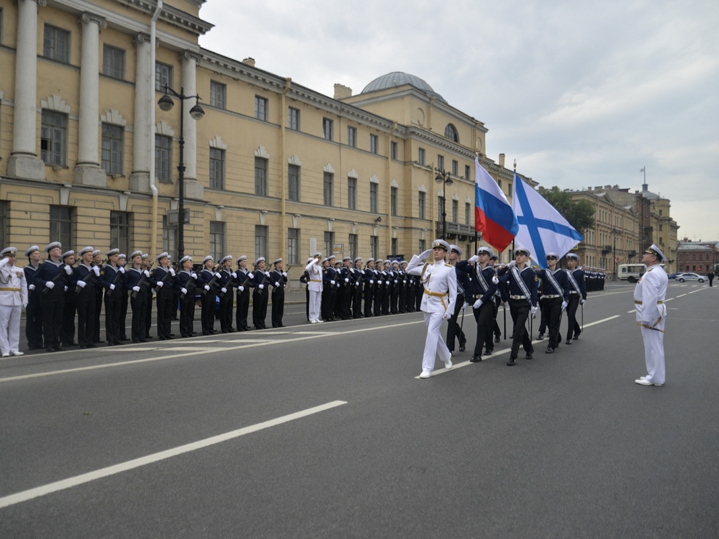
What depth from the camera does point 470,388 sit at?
7.29 metres

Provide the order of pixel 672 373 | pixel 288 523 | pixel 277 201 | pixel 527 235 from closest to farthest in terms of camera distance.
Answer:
pixel 288 523 < pixel 672 373 < pixel 527 235 < pixel 277 201

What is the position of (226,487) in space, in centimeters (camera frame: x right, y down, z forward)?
(-94, 155, 384)

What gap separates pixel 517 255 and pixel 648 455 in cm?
578

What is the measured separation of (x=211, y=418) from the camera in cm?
557

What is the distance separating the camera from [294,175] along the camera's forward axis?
111ft

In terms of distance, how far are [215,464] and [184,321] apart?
9.39m

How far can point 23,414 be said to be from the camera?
560cm

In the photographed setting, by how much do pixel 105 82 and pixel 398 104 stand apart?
87.6ft

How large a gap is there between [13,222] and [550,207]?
19.5 metres

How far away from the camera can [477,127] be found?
5577 cm

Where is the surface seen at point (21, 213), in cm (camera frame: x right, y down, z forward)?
(-1321, -217, 2090)

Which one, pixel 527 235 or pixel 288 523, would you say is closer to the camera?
pixel 288 523

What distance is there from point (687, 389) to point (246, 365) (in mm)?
6344

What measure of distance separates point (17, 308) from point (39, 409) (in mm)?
5200

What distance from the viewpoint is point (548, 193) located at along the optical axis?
76.6m

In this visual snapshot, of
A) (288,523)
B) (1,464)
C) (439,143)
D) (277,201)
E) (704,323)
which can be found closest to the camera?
(288,523)

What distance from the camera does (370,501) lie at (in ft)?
12.1

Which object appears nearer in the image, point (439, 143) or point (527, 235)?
point (527, 235)

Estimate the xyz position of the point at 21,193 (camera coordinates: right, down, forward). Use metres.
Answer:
(-13.21, -2.97, 20.93)

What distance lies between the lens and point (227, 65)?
28861 mm

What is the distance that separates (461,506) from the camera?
3.66 meters

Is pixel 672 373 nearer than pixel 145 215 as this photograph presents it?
Yes
